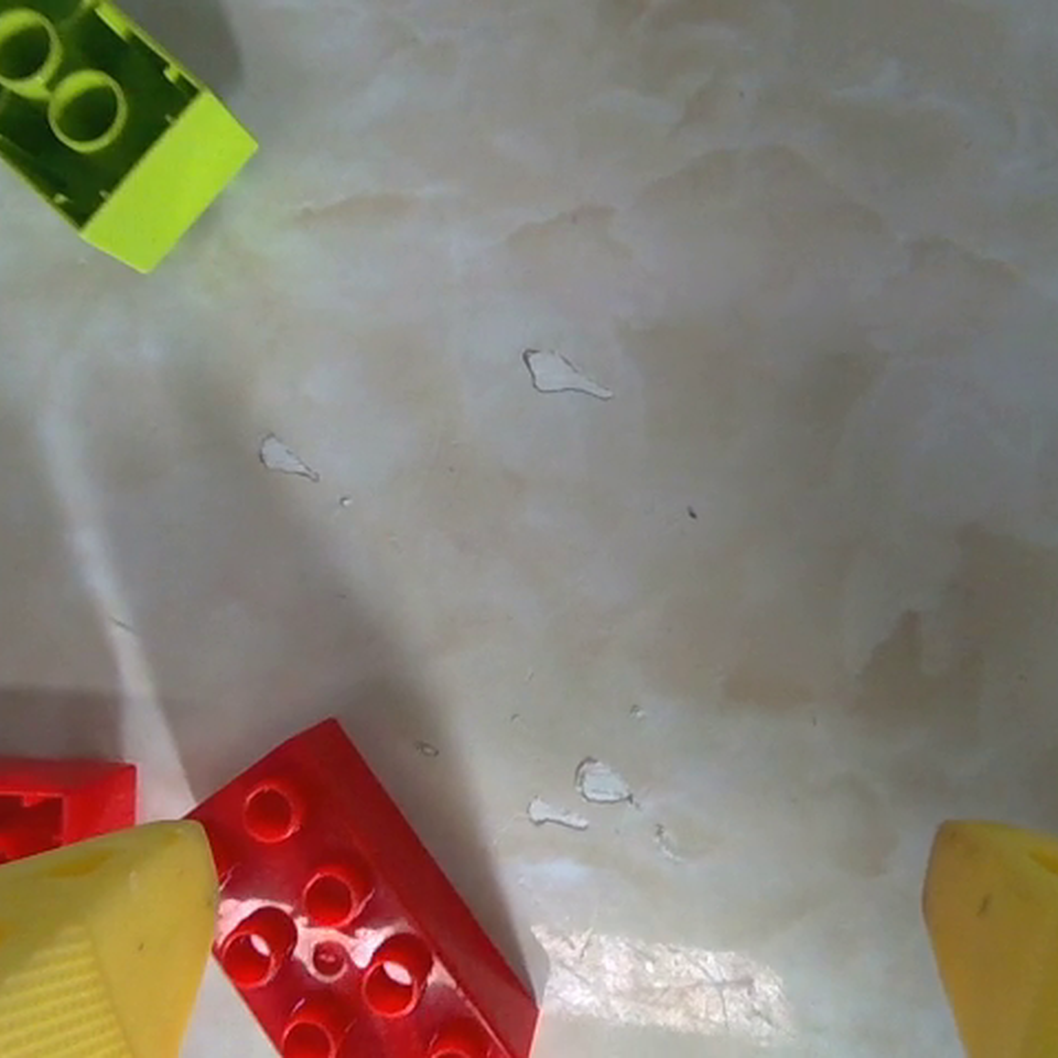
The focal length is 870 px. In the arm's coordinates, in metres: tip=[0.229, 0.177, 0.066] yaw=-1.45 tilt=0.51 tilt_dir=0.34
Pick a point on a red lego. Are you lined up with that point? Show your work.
Red lego: pixel (360, 904)
Where the gripper would land: (608, 756)
Error right in the picture ≈ -0.036 m
Error up in the picture ≈ -0.019 m
Picture right, in the arm's axes = (cos(yaw), sin(yaw)) = (cos(-1.45), sin(-1.45)) = (0.121, -0.993)
Picture up, in the arm's axes = (-sin(yaw), cos(yaw)) = (0.993, 0.121)
Move = error right · picture right + error up · picture up = -0.036 · (0.121, -0.993) + (-0.019) · (0.993, 0.121) = (-0.023, 0.033) m
New position = tip + move = (0.229, 0.177) + (-0.023, 0.033) = (0.206, 0.210) m
Length of the move = √((-0.023)² + 0.033²) = 0.040 m
Lined up (within 0.02 m)? 0.040 ≥ 0.02, so no
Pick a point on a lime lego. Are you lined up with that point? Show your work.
Lime lego: pixel (69, 100)
Where the gripper would land: (608, 756)
Error right in the picture ≈ -0.086 m
Error up in the picture ≈ 0.110 m
Picture right, in the arm's axes = (cos(yaw), sin(yaw)) = (cos(-1.45), sin(-1.45)) = (0.121, -0.993)
Picture up, in the arm's axes = (-sin(yaw), cos(yaw)) = (0.993, 0.121)
Move = error right · picture right + error up · picture up = -0.086 · (0.121, -0.993) + 0.110 · (0.993, 0.121) = (0.099, 0.099) m
New position = tip + move = (0.229, 0.177) + (0.099, 0.099) = (0.328, 0.276) m
Length of the move = √(0.099² + 0.099²) = 0.140 m
Lined up (within 0.02 m)? 0.140 ≥ 0.02, so no
